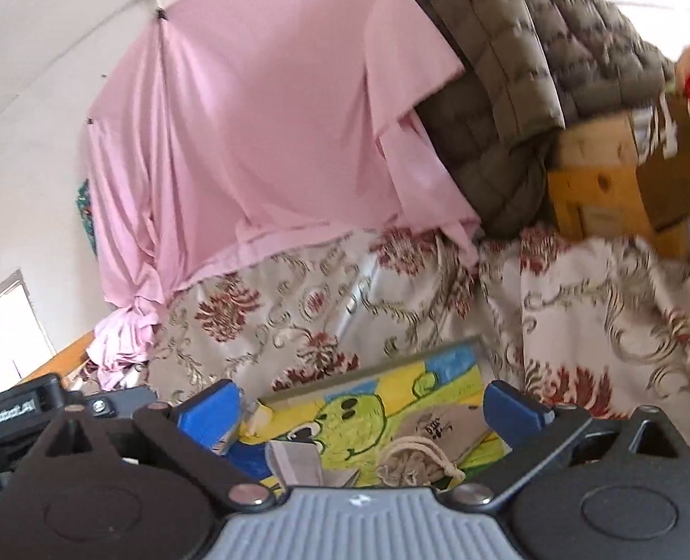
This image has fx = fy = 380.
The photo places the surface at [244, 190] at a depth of 1040 mm.
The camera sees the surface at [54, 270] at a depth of 1230 mm.
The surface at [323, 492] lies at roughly 58 mm from the camera.
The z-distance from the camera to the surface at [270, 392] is 571 mm.
